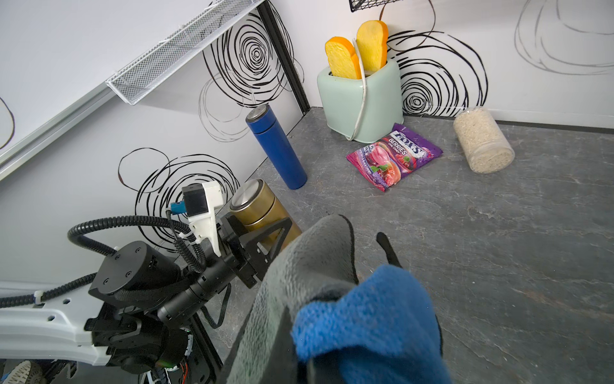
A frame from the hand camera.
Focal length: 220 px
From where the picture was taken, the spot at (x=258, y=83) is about 74.4 cm away.
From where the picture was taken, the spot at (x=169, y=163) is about 62.4 cm away.
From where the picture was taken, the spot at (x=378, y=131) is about 53.6 cm away.
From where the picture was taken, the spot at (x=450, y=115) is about 56.4 cm away.
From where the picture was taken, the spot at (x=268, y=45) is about 73.2 cm away.
